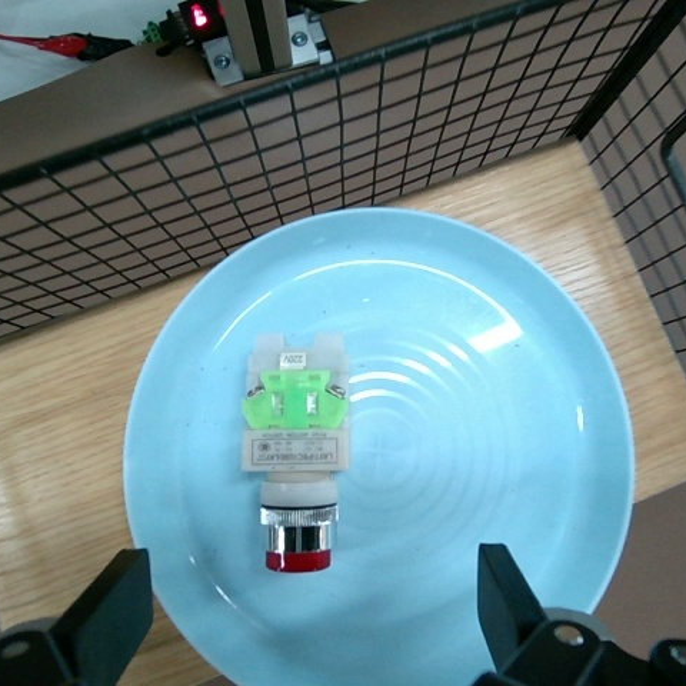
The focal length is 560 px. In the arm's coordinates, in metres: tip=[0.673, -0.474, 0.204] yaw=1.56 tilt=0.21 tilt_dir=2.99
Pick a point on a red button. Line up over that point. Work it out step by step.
Red button: at (277, 560)
Going straight down, the gripper lands at: (321, 537)
Error right in the image ~ -0.015 m
Error up in the image ~ -0.007 m
Image right, in the arm's axes = (cos(yaw), sin(yaw)) = (cos(1.56), sin(1.56)) = (0.011, 1.000)
Image up, in the arm's axes = (-sin(yaw), cos(yaw)) = (-1.000, 0.011)
Move = error right * image right + error up * image up = -0.015 * (0.011, 1.000) + (-0.007) * (-1.000, 0.011) = (0.007, -0.015) m
New position = tip + move = (0.673, -0.474) + (0.007, -0.015) = (0.680, -0.489) m
Length of the move = sqrt(0.007**2 + (-0.015)**2) = 0.017 m
Lined up to begin with (within 0.02 m)? 0.017 < 0.02, so yes
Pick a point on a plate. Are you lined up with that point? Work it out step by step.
Plate: at (493, 429)
Going straight down, the gripper lands at: (321, 537)
Error right in the image ~ 0.068 m
Error up in the image ~ 0.036 m
Image right, in the arm's axes = (cos(yaw), sin(yaw)) = (cos(1.56), sin(1.56)) = (0.011, 1.000)
Image up, in the arm's axes = (-sin(yaw), cos(yaw)) = (-1.000, 0.011)
Move = error right * image right + error up * image up = 0.068 * (0.011, 1.000) + 0.036 * (-1.000, 0.011) = (-0.035, 0.068) m
New position = tip + move = (0.673, -0.474) + (-0.035, 0.068) = (0.638, -0.406) m
Length of the move = sqrt((-0.035)**2 + 0.068**2) = 0.076 m
Lined up (within 0.02 m)? 0.076 >= 0.02, so no
